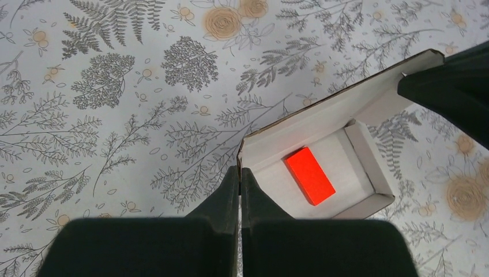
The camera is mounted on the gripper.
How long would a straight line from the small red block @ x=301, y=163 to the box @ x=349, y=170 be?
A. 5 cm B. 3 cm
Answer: A
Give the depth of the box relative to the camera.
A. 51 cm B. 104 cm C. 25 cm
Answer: C
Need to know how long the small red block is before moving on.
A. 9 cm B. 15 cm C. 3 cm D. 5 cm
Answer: D
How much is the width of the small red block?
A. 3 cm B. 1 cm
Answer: A
